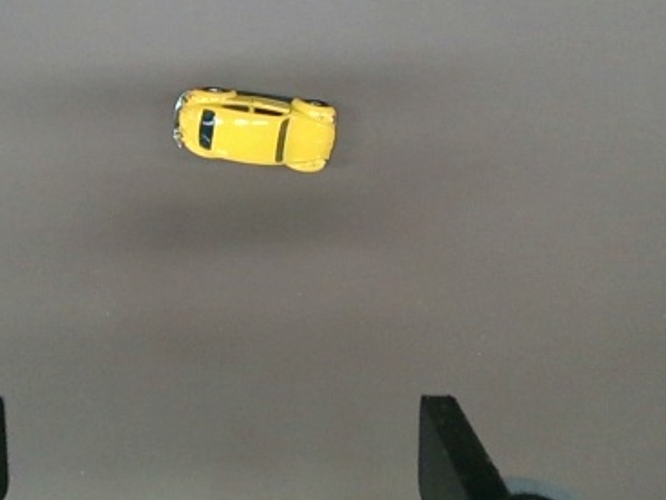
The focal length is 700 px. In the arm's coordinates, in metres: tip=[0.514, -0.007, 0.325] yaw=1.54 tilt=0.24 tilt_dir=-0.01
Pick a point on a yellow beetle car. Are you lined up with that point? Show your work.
Yellow beetle car: at (219, 124)
Spot straight below the gripper: (240, 79)
Offset right in the image: about -0.013 m
Offset up in the image: about -0.020 m
Image right, in the arm's axes = (cos(yaw), sin(yaw)) = (cos(1.54), sin(1.54)) = (0.031, 1.000)
Image up, in the arm's axes = (-sin(yaw), cos(yaw)) = (-1.000, 0.031)
Move = offset right * image right + offset up * image up = -0.013 * (0.031, 1.000) + (-0.020) * (-1.000, 0.031) = (0.020, -0.014) m
Goal = tip + move = (0.514, -0.007) + (0.020, -0.014) = (0.534, -0.021) m
Distance to move = sqrt(0.020^2 + (-0.014)^2) = 0.024 m
Lined up (within 0.02 m)? 0.024 >= 0.02, so no
